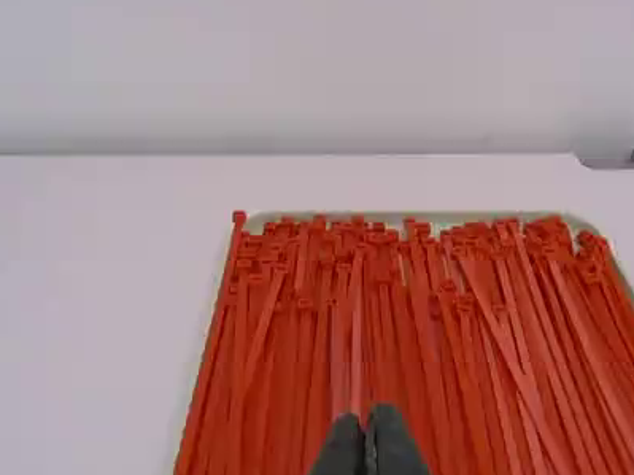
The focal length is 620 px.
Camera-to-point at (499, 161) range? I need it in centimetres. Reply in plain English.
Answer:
It's roughly 54.5 cm from the lens.
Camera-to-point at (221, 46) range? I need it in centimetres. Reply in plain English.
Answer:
It's roughly 53.4 cm from the lens.
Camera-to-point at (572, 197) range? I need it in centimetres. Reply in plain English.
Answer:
It's roughly 49.2 cm from the lens.
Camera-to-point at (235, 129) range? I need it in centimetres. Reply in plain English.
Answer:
It's roughly 57.6 cm from the lens.
